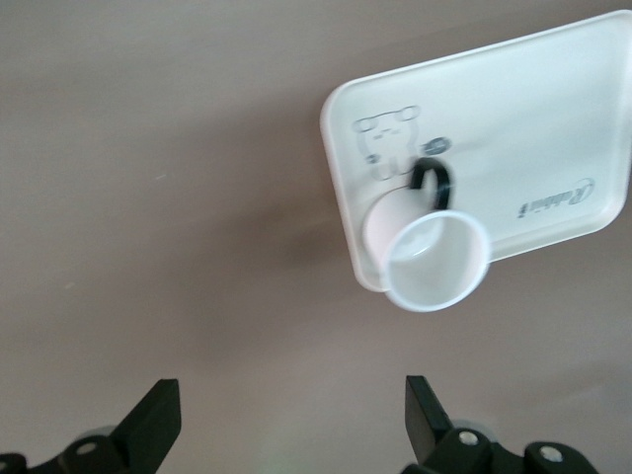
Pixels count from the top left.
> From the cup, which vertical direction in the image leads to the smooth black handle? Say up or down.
Up
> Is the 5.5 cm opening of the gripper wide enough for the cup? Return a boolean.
False
